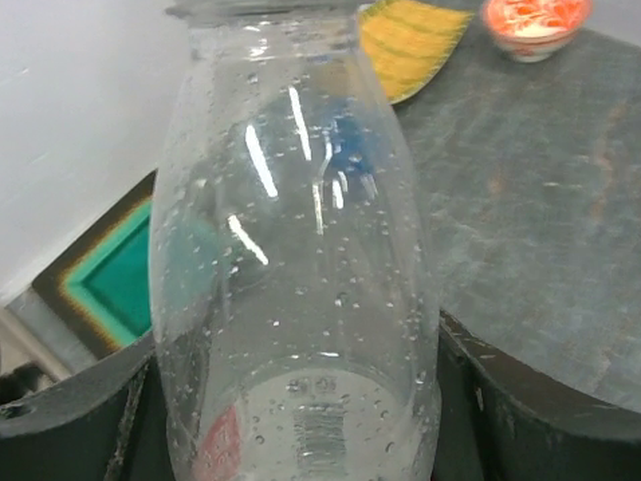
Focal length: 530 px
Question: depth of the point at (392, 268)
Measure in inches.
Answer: 3.5

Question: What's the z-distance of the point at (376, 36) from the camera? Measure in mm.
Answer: 722

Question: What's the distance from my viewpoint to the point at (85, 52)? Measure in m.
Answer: 0.572

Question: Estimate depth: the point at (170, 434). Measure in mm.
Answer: 100

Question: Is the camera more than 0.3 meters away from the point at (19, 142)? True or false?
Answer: true

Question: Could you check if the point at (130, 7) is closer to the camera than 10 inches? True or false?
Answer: false

